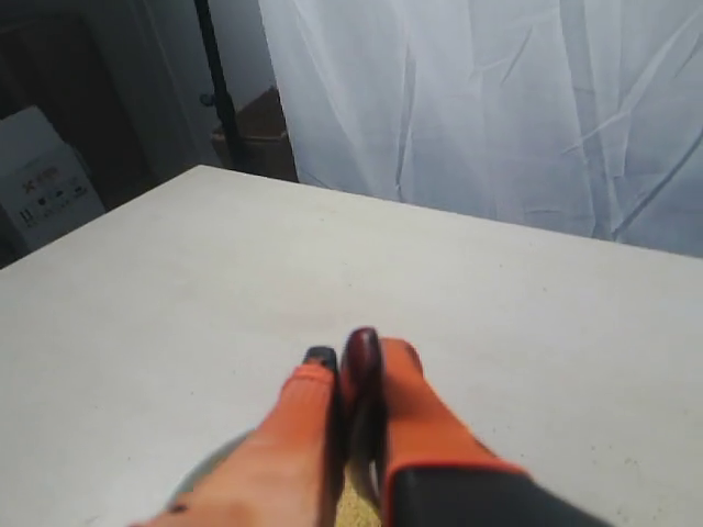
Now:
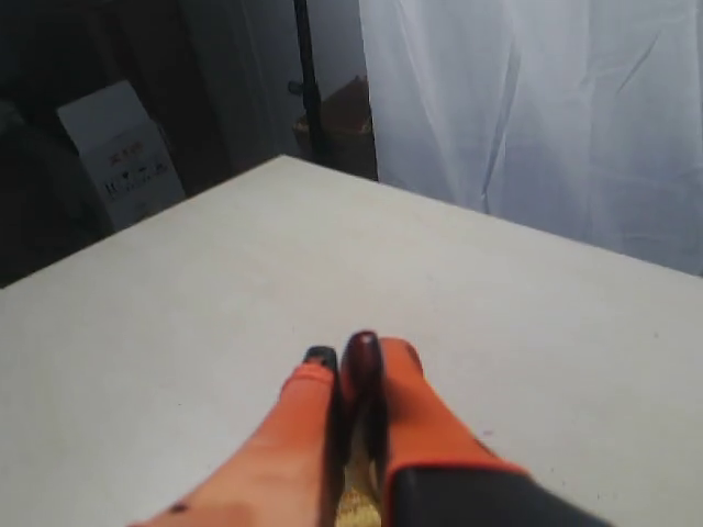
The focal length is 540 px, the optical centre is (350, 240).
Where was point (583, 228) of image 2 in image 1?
[488, 210]
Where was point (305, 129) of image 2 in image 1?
[222, 138]
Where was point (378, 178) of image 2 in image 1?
[298, 179]
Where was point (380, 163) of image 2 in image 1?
[298, 165]
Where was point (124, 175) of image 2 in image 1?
[40, 201]
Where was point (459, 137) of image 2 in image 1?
[369, 135]
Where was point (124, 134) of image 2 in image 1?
[36, 159]
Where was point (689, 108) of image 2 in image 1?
[563, 91]
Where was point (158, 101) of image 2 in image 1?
[71, 123]
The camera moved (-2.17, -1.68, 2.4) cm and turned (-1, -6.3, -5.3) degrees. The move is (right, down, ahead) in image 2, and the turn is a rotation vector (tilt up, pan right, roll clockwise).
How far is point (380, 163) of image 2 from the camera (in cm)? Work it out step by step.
In image 1: (298, 165)
Lens distortion: small
Without the rotation = (298, 165) rotated by (1, 6.3, 5.3) degrees = (365, 154)
Parallax in x = 365 − 380 = -15 px
Pixels from centre = 365 − 350 = 15 px
Depth = (focal length × move right − pixels from centre × move ahead) / parallax = (540 × (-2.17) − 15 × 2.4) / (-15) = (-1171.8 − 36) / (-15) = -1207.8 / (-15) = 80.5 cm
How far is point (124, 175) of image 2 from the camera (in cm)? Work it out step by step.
In image 1: (40, 201)
Lens distortion: small
Without the rotation = (40, 201) rotated by (1, 6.3, 5.3) degrees = (119, 170)
Parallax in x = 119 − 124 = -5 px, too small to triangulate
Estimated depth ≈ 137.3 cm
